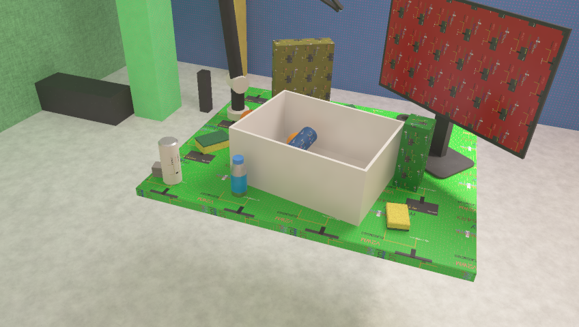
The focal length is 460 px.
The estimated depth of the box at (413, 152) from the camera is 4.1 ft.
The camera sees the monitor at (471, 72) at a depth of 4.1 ft.
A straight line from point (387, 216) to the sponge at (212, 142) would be 2.0 ft long.
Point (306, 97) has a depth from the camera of 4.7 ft.
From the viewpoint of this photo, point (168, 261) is 7.6 ft away.
